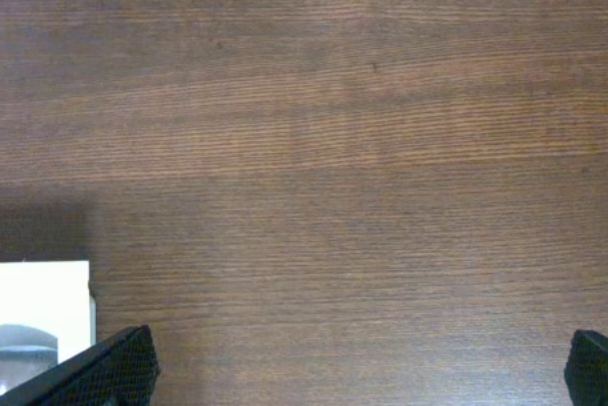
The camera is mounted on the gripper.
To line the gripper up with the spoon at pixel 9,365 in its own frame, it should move 22.9cm to the left and 14.9cm down.
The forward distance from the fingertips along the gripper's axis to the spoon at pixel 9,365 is 13.4cm.
